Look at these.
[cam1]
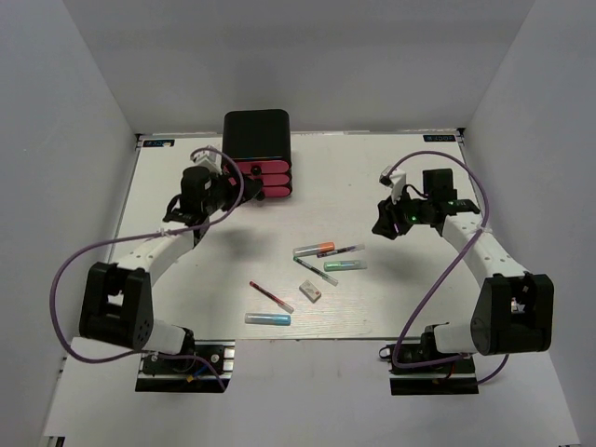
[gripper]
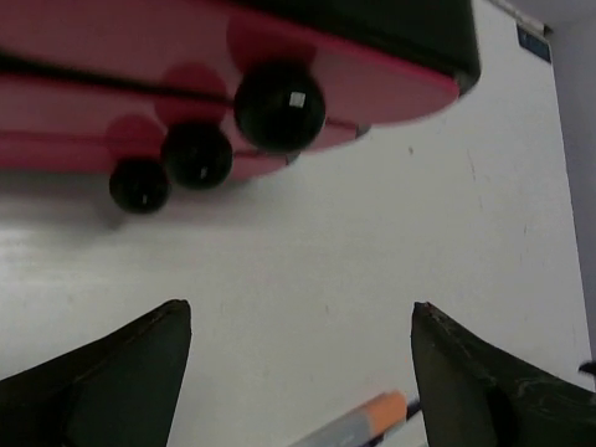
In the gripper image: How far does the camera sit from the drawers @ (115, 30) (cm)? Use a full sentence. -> The drawers @ (115, 30) appears at a camera distance of 13.5 cm.
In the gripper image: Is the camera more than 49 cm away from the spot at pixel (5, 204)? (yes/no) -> No.
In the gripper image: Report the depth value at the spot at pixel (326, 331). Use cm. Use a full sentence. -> Looking through the camera, the spot at pixel (326, 331) is about 36.5 cm away.
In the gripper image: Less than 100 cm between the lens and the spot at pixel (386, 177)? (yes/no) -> Yes.
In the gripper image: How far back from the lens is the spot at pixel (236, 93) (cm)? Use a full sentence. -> The distance between the lens and the spot at pixel (236, 93) is 16.9 cm.
